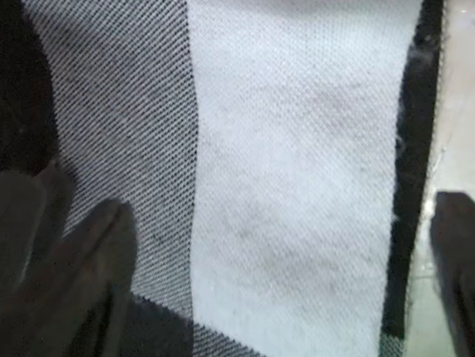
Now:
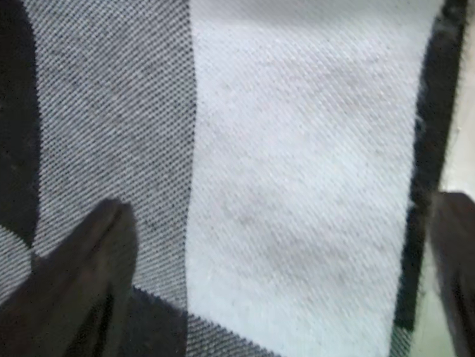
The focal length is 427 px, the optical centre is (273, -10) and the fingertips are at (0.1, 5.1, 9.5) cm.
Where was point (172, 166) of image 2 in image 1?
[177, 183]
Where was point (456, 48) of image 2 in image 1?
[433, 73]
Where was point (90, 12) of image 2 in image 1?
[100, 44]
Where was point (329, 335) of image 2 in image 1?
[322, 342]
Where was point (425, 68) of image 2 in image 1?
[403, 91]
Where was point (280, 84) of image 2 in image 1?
[272, 107]
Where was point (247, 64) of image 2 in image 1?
[243, 89]
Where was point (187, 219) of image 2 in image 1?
[191, 233]
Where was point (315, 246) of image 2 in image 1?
[308, 258]
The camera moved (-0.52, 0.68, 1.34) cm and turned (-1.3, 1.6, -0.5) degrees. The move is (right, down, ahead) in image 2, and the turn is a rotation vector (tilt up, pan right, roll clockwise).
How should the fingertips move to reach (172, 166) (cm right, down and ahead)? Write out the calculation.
Same point in image 1: (177, 183)
Lens distortion: small
Corrected for the turn = (177, 183) rotated by (1.3, -1.6, 0.5) degrees = (164, 172)
Shift in x = 164 - 172 = -8 px, too small to triangulate
Depth: about 15.4 cm
Right of the camera: about -3.6 cm
Down from the camera: about 5.9 cm
From the fingertips = (right, down, depth) - fingertips = (-3.6, 5.9, 15.4) - (0.1, 5.1, 9.5) = (-3.7, 0.8, 5.9) cm
If I closed now, would that point be between the fingertips? no
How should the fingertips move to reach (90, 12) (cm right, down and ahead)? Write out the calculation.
Same point in image 1: (100, 44)
Lens distortion: small, but non-square pixels can throw off triangulation
Depth: about 14.7 cm
Right of the camera = (x - centre x) * depth / focal length = (90 - 273) * 14.7 / 427 = -6.3 cm
Down from the camera = (y - centre y) * depth / focal length = (12 - (-10)) * 14.7 / 427 = 0.8 cm
From the fingertips = (right, down, depth) - fingertips = (-6.3, 0.8, 14.7) - (0.1, 5.1, 9.5) = (-6.4, -4.3, 5.2) cm
If I closed now, would that point be between the fingertips? no
